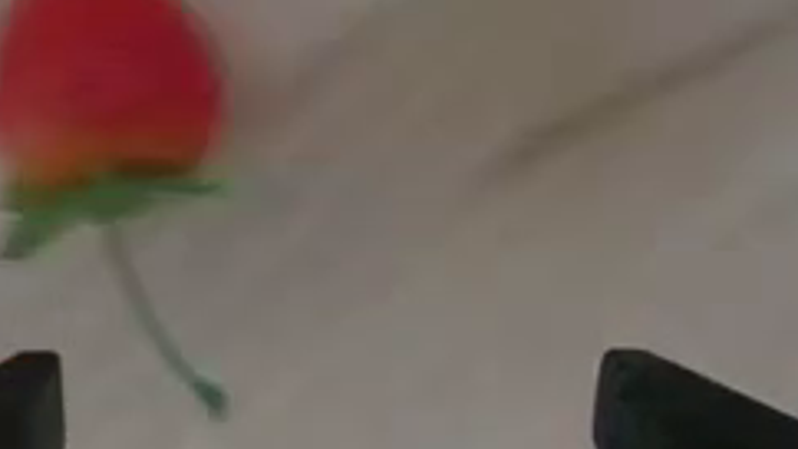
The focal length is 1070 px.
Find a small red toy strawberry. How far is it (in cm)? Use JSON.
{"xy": [107, 97], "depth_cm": 11.5}
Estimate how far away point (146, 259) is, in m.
0.135
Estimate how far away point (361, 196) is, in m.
0.129
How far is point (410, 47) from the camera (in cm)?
12.2
